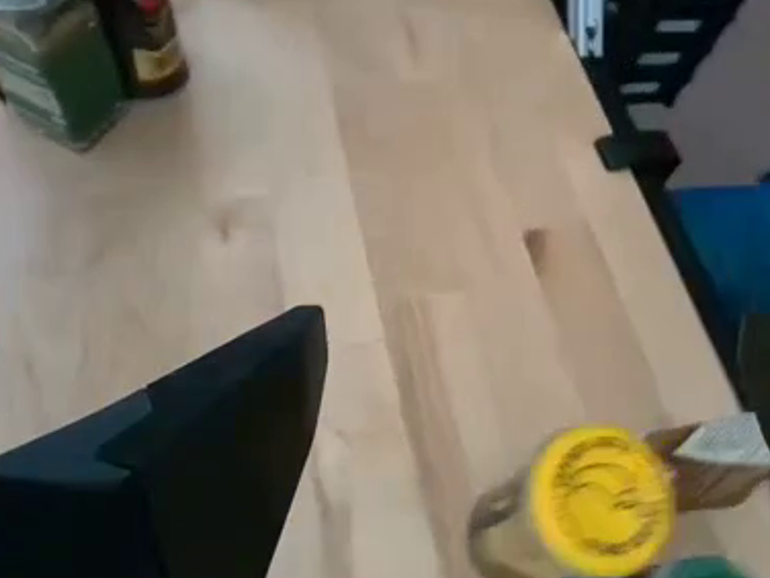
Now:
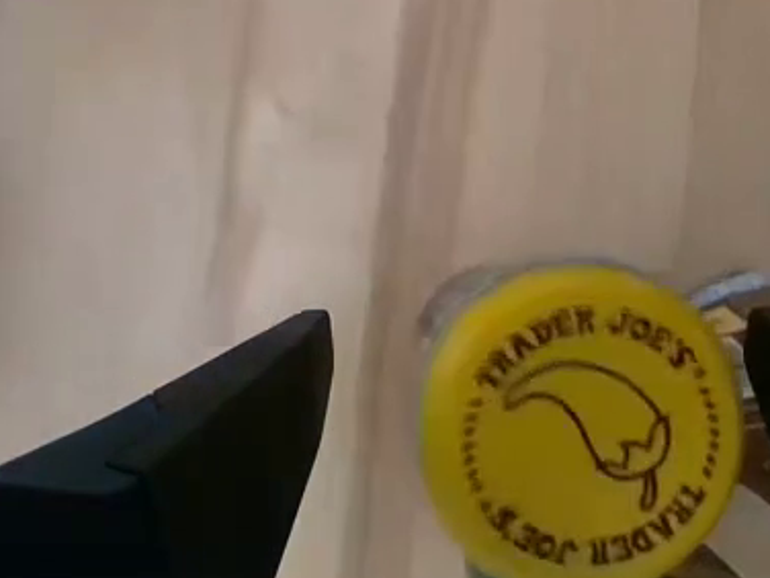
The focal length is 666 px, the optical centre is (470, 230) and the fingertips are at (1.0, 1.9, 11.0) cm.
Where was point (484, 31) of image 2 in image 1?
[439, 349]
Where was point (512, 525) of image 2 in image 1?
[600, 544]
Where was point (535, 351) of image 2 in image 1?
[572, 466]
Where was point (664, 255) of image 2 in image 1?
[583, 420]
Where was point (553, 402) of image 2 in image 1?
[589, 485]
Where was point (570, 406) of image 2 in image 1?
[596, 484]
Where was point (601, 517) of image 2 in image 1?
[626, 528]
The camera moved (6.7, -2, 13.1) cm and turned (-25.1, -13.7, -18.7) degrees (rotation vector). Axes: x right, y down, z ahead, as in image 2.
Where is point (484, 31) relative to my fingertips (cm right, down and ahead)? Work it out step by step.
In image 1: (439, 349)
Lens distortion: small
With the camera's turn undone = (439, 349) rotated by (25.1, 13.7, 18.7) degrees = (612, 66)
Shift in x = 612 - 484 = 128 px
Pixels from centre = 612 - 470 = 142 px
Depth = (focal length * move right - pixels from centre * move ahead) / shift = (666 * 6.7 - 142 * 13.1) / 128 = (4462.2 - 1860.2) / 128 = 2602 / 128 = 20.3 cm
Right of the camera = (x - centre x) * depth / focal length = (484 - 470) * 20.3 / 666 = 0.4 cm
Down from the camera = (y - centre y) * depth / focal length = (31 - 230) * 20.3 / 666 = -6.1 cm
Offset = (right, down, depth) - fingertips = (0.4, -6.1, 20.3) - (1.0, 1.9, 11.0) = (-0.6, -8.0, 9.3) cm
Is that point where the fingertips would close? no
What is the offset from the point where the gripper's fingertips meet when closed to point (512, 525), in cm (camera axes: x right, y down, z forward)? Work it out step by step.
In image 1: (600, 544)
Lens distortion: small
With the camera's turn undone = (600, 544) rotated by (25.1, 13.7, 18.7) degrees = (692, 292)
Shift in y = 292 - 525 = -233 px
Pixels from centre = 292 - 230 = 62 px
Depth = (focal length * move down - pixels from centre * move ahead) / shift = (666 * (-2) - 62 * 13.1) / (-233) = (-1332 - 812.2) / (-233) = -2144.2 / (-233) = 9.2 cm
Right of the camera = (x - centre x) * depth / focal length = (512 - 470) * 9.2 / 666 = 0.6 cm
Down from the camera = (y - centre y) * depth / focal length = (525 - 230) * 9.2 / 666 = 4.1 cm
Offset = (right, down, depth) - fingertips = (0.6, 4.1, 9.2) - (1.0, 1.9, 11.0) = (-0.4, 2.2, -1.8) cm
Is that point where the fingertips would close? maybe
